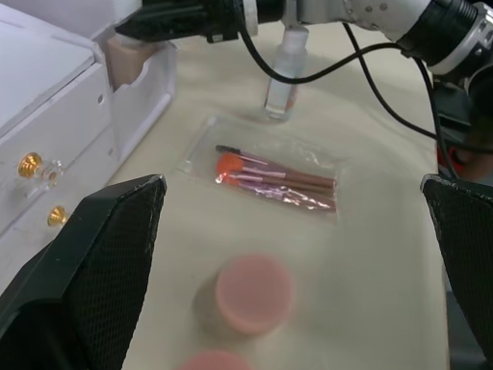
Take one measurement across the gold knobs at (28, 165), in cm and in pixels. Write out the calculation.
Physical size ≈ 1.3 cm
Opposite edges: (22, 175), (36, 154)
Size in pixels = √((36 - 22)² + (175 - 154)²) = 25 px
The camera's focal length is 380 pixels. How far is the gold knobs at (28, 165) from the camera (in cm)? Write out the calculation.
Distance = focal length × physical size / size in pixels = 380 × 1.3 / 25 = 19.8 cm
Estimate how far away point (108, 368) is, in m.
0.066
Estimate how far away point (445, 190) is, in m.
0.093
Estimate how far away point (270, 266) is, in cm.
28.5
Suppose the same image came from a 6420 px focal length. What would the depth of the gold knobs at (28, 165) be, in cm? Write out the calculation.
Distance = focal length × physical size / size in pixels = 6420 × 1.3 / 25 = 333.8 cm
